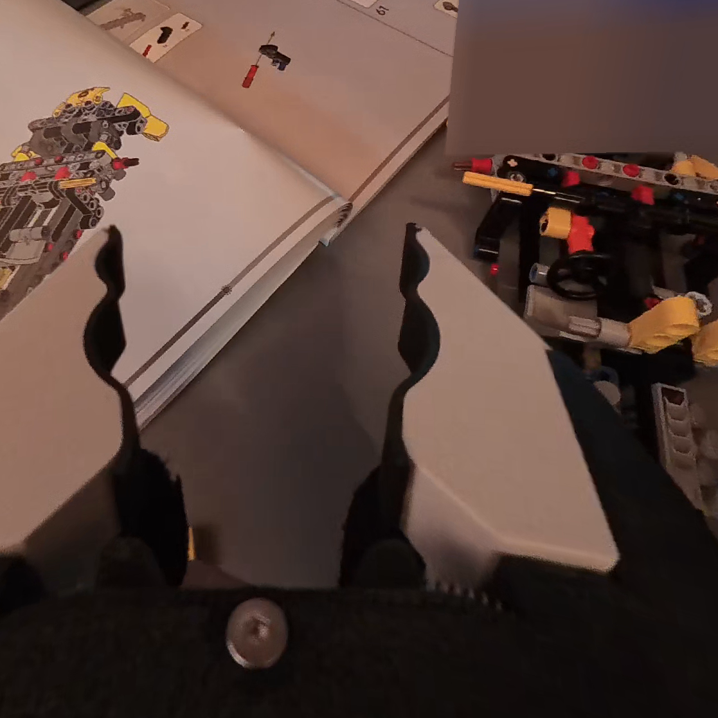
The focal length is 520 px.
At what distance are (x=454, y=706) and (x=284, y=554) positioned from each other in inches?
5.03

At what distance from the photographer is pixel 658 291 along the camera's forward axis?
0.200 metres

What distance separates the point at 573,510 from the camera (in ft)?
0.244

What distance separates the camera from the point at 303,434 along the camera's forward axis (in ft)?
0.611

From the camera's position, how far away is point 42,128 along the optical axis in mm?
187

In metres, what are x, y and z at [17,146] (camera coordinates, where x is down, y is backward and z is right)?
(-0.088, -0.185, -0.144)

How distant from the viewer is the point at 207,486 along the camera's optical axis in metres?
0.174

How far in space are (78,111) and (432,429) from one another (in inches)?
8.04

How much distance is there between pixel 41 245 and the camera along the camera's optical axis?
180 mm

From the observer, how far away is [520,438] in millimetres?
82

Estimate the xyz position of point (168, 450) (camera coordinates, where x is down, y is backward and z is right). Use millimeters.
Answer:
(30, -175, -66)

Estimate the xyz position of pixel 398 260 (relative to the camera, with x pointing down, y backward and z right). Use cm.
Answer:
(-4.3, -21.9, 1.4)

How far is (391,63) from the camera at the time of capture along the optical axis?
0.259 meters

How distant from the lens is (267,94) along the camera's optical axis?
0.235m

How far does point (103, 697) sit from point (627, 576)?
0.185 feet
